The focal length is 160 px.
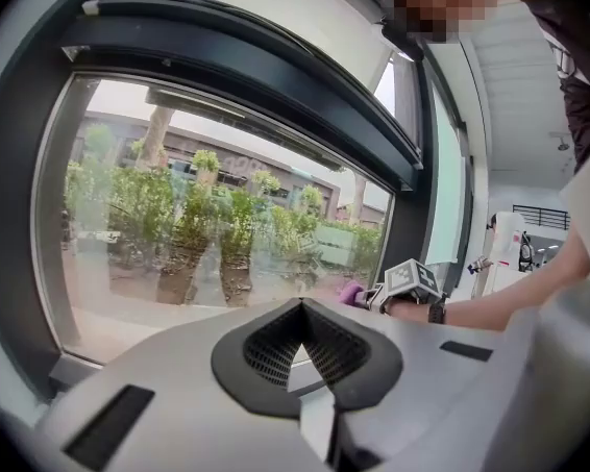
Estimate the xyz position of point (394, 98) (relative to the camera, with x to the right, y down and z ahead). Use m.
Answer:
(0.370, -0.508, 0.398)

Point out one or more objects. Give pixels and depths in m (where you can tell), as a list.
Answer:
- low building (239, 156): 0.246 m
- window glass (124, 270)

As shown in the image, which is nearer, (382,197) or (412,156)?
(412,156)

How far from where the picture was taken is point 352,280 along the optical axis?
1.439 ft

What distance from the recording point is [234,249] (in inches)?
10.96

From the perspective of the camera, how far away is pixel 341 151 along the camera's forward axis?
29.0 cm

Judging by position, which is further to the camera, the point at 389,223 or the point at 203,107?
the point at 389,223

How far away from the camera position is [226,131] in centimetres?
22.4

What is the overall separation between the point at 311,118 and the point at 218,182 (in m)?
0.187

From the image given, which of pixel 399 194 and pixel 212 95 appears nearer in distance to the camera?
pixel 212 95

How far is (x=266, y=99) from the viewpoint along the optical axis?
18.3cm

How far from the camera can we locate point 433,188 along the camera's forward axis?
13.89 inches

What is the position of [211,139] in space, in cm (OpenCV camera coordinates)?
(-14.1, -15.9, 21.7)

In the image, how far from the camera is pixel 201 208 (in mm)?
240

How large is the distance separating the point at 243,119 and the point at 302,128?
0.349 feet

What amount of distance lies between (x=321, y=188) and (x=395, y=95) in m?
0.525

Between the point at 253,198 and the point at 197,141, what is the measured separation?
0.138 metres

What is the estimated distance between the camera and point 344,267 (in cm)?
41.1
